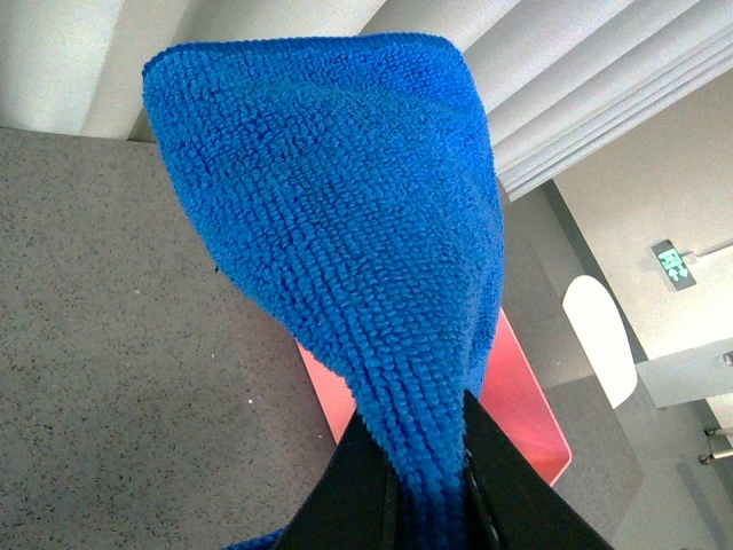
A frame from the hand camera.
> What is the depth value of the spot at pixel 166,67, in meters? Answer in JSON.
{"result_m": 0.100}
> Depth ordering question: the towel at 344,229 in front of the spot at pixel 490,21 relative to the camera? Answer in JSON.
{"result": true}
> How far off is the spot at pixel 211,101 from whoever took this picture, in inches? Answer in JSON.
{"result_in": 3.9}
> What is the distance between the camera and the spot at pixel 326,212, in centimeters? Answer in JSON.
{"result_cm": 9.2}
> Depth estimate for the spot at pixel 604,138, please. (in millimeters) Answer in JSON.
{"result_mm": 876}
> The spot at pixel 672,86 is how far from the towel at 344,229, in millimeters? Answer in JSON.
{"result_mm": 923}
